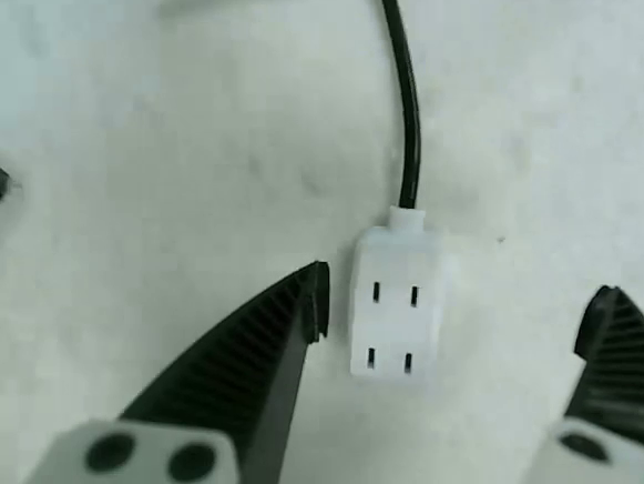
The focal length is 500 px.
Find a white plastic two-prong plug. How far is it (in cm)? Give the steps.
Pixel: (400, 279)
Edge pixels: (388, 378), (408, 208)
Span in the image = √((408 − 388)² + (378 − 208)²) = 171 px
Physical span ≈ 6.3 cm
Depth = focal length × physical span / span in the image = 500 × 6.3 / 171 = 18.4 cm
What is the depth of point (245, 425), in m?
0.081
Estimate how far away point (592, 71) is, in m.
0.161
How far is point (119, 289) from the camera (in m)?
0.224
